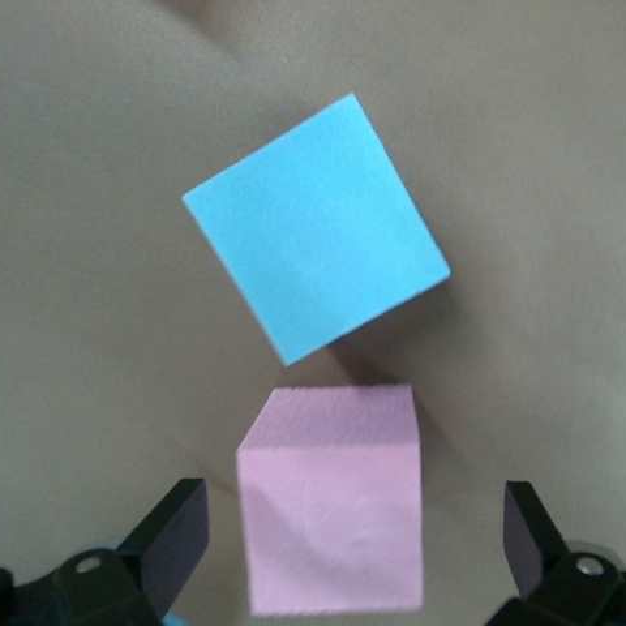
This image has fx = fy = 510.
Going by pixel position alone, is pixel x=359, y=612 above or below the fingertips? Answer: below
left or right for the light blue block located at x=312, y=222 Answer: left
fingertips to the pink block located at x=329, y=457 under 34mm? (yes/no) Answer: yes
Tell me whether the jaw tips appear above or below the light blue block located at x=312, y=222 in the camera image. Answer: below
